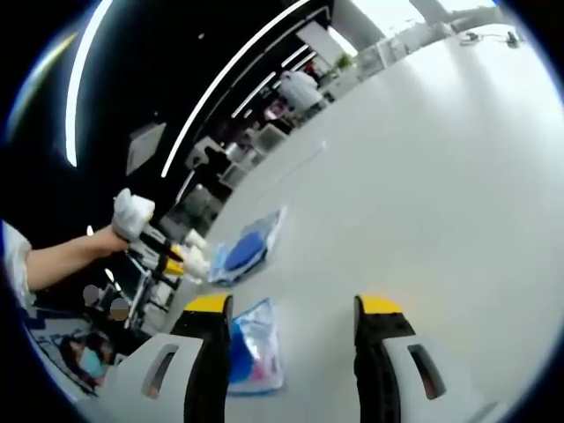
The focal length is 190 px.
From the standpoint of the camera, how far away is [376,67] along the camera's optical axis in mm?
1987

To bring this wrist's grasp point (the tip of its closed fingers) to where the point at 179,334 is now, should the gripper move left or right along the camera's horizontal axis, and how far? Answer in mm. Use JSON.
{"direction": "left", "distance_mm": 60}

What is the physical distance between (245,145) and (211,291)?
3500 millimetres

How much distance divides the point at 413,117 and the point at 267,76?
16.635 feet

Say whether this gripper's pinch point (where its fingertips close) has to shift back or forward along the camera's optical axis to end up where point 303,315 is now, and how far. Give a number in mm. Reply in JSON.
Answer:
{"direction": "forward", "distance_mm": 23}

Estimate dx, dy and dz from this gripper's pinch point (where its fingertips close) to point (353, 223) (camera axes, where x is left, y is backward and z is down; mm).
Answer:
(-54, -57, -47)

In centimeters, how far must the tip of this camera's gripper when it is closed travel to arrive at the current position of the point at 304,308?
4.1

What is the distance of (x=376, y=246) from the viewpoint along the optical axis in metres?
0.144

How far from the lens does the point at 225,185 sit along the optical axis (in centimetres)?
315.8

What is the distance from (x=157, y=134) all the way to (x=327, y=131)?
348.8 centimetres

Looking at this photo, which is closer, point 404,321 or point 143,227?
point 404,321

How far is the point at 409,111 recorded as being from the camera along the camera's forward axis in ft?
0.767

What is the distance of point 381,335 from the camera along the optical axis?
2.47 inches

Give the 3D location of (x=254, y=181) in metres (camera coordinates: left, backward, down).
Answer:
(0.168, -0.841, -0.156)

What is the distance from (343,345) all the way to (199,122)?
16.814 ft

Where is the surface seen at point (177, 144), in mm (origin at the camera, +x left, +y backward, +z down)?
(2757, -3711, -1729)

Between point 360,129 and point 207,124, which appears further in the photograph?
point 207,124

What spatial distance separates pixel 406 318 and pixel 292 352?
97 millimetres

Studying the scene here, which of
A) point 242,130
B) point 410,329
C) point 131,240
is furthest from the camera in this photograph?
point 242,130

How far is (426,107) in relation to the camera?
0.653 feet

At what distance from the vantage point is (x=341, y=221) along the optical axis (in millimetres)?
202

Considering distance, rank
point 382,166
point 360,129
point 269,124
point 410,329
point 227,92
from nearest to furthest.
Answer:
point 410,329 < point 382,166 < point 360,129 < point 269,124 < point 227,92

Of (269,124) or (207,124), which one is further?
(207,124)

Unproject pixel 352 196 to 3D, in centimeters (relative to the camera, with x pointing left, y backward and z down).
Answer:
(-7.4, -21.7, -2.3)

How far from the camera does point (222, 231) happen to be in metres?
0.660

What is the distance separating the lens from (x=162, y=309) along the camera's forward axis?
1267 mm

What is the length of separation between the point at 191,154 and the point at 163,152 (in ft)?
2.713
